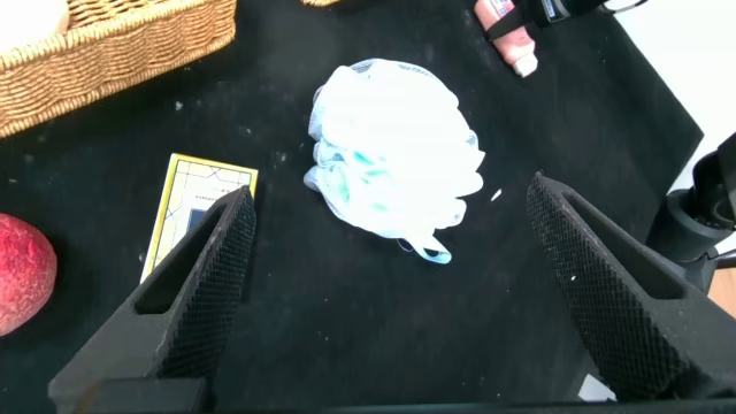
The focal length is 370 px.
distance from camera to the spot at <545, 41>: 21.1 in.
estimated depth of the spot at <255, 27>: 13.6 in.
camera depth of the spot at <190, 223>: 10.2 in.
the spot at <307, 248> camera distance: 12.0 in.
the spot at <66, 81> z distance from camera: 9.5 in.
the spot at <424, 178> distance from lens: 10.6 in.
estimated depth of the spot at <108, 22>: 8.9 in.
